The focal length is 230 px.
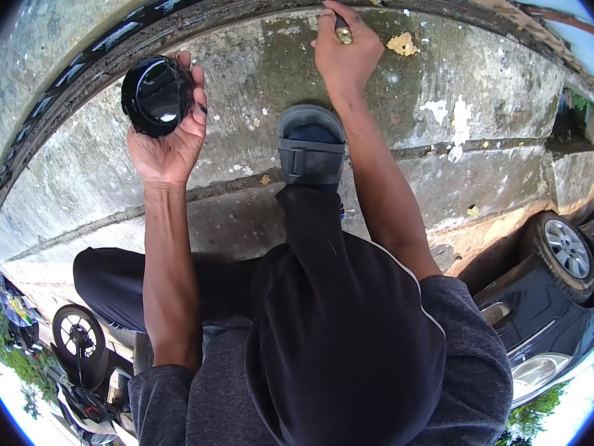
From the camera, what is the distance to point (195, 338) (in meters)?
0.265

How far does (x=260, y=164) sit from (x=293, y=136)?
0.101m

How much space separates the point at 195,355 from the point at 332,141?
389mm

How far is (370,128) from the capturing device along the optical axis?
0.806 ft

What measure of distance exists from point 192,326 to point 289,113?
335 millimetres

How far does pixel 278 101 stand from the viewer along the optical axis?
0.331m

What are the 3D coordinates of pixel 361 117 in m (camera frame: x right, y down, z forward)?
(0.074, -0.121, 0.236)

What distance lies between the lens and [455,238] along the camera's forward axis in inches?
27.14

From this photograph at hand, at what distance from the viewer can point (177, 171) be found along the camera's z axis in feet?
0.758

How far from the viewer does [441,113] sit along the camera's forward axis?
1.159ft

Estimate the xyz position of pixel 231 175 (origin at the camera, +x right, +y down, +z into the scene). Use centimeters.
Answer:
(-12.9, -9.2, 42.8)

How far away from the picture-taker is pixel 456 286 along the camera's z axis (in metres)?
0.220

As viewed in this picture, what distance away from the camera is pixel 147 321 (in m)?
0.233

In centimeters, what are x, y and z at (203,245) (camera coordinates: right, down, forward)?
(-25.1, 6.1, 57.9)

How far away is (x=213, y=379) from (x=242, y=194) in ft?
1.179

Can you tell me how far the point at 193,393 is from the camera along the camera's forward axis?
6.93 inches
